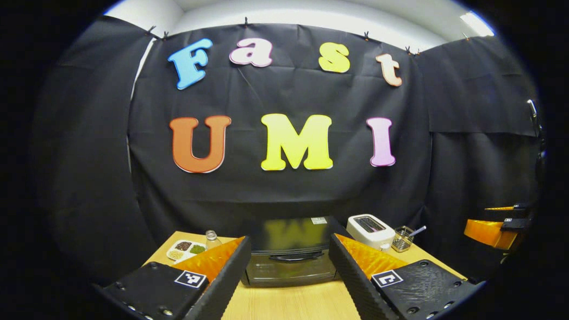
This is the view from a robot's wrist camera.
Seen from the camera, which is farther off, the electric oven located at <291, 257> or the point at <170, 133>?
The point at <170, 133>, it's more distant.

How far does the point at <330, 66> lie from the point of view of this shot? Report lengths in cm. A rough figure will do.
The point at <330, 66> sits about 81 centimetres away.

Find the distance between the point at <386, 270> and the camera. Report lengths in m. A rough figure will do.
Estimated at 0.07 metres.

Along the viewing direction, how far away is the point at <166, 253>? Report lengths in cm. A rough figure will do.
I'd say 46 centimetres.

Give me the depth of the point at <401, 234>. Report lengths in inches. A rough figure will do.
Around 21 inches.

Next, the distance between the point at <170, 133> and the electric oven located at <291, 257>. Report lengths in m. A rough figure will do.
Around 0.77 metres, point to point.

